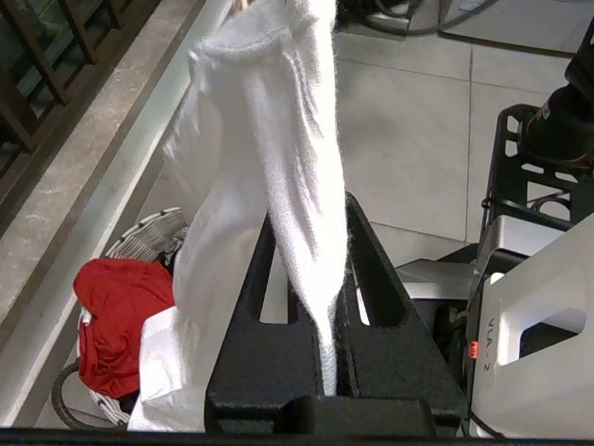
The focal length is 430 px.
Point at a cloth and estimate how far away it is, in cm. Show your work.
Location: (121, 286)
Edges: (121, 259), (129, 393)
Size in the image = √((129 − 121)² + (393 − 259)²) = 134 px
True size ≈ 20.1 cm
Depth = focal length × true size ÷ size in the image = 430 × 20.1 ÷ 134 = 64.5 cm
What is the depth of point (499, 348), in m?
0.459
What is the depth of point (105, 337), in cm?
62.9
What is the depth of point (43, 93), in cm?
87.8
